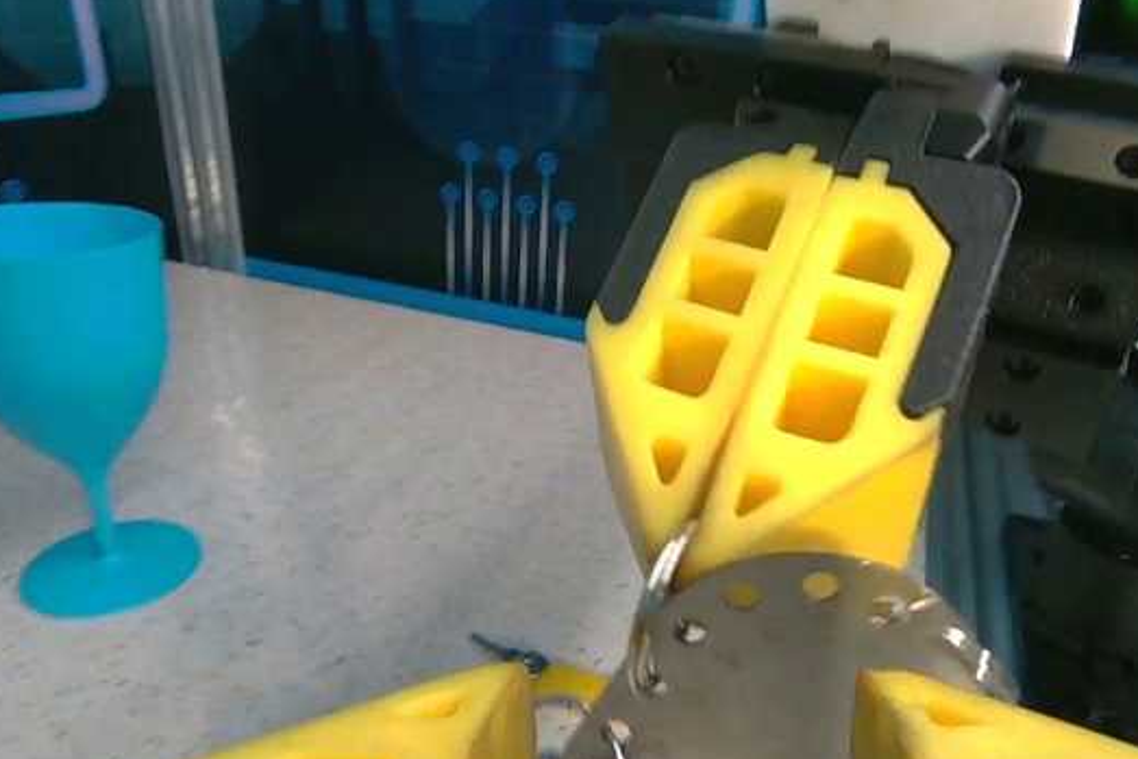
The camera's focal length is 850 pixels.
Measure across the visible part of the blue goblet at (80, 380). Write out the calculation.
Physical size ≈ 18.2 cm
Endpoints: (60, 203), (107, 611)
Size in pixels = √((107 - 60)² + (611 - 203)²) = 411 px
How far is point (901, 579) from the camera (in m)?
0.094
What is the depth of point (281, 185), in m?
0.808
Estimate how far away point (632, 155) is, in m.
0.159
